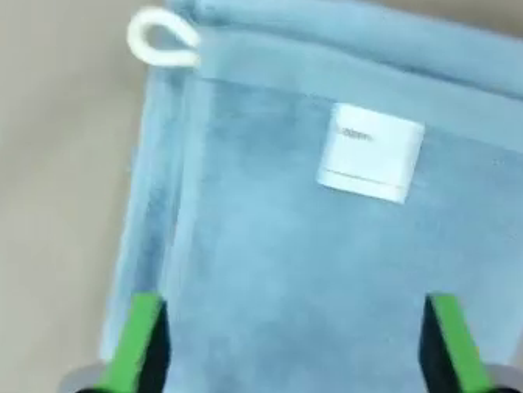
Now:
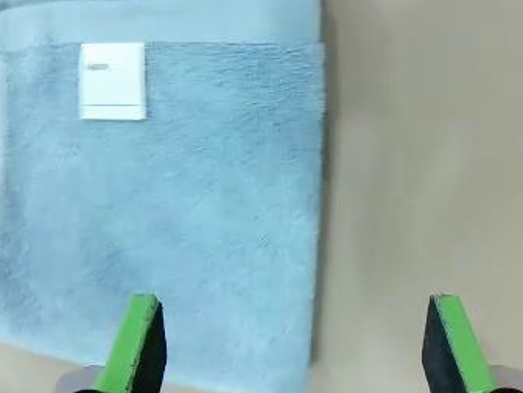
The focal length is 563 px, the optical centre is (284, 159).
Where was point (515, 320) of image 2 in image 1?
out of view
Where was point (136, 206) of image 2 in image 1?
[361, 289]
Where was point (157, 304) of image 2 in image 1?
on the gripper
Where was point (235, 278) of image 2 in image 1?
hidden
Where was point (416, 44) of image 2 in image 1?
out of view
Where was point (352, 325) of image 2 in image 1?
out of view
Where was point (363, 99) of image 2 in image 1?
out of view
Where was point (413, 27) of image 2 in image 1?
out of view
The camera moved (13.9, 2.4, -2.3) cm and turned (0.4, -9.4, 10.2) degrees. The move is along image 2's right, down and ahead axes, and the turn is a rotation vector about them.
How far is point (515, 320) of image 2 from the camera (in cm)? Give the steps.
In image 1: out of view, so can't triangulate
Depth ≈ 21.4 cm
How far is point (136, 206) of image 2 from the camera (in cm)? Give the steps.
In image 1: (361, 289)
Lens distortion: small
With the camera's turn undone = (361, 289) rotated by (-0.4, 9.4, -10.2) degrees = (481, 274)
Disparity in x = 481 − 136 = 345 px
Pixels from centre = 481 − 284 = 197 px
Depth = (focal length × move right − pixels from centre × move ahead) ÷ disparity = (563 × 13.9 − 197 × (-2.3)) ÷ 345 = (7825.7 − (-453.1)) ÷ 345 = 8278.8 ÷ 345 = 24.0 cm
